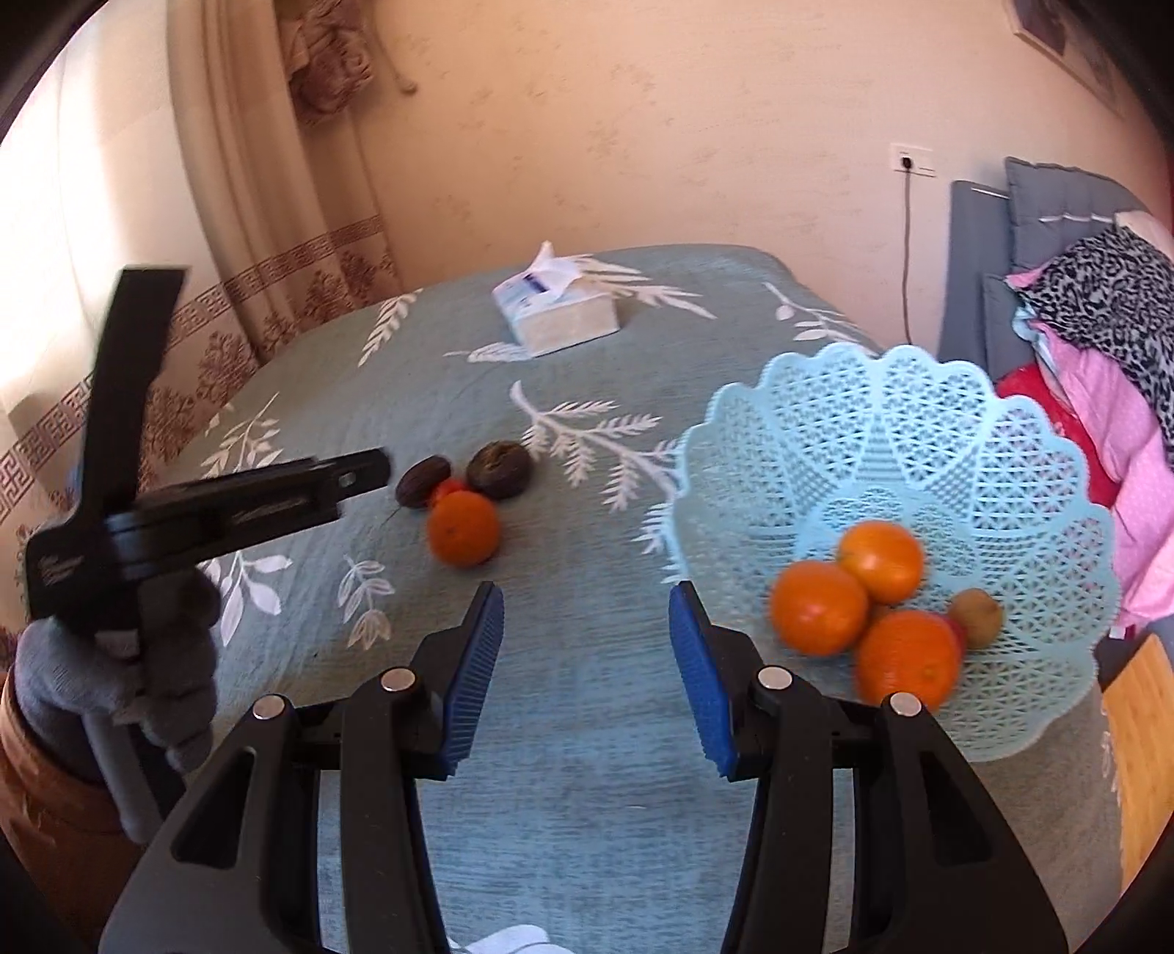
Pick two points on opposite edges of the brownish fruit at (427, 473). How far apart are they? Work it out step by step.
Actual size ≈ 3.9 cm
Edge pixels: (403, 506), (441, 456)
Apparent size = sqrt((441 - 403)^2 + (506 - 456)^2) = 63 px
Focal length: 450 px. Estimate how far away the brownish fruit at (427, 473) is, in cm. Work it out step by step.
Distance from the camera = focal length * actual size / apparent size = 450 * 3.9 / 63 = 27.9 cm
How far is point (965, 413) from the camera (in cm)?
18.1
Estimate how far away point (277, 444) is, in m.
0.385
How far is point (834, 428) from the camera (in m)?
0.223
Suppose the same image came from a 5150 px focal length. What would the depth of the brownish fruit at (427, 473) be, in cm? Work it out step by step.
Distance from the camera = focal length * actual size / apparent size = 5150 * 3.9 / 63 = 318.8 cm
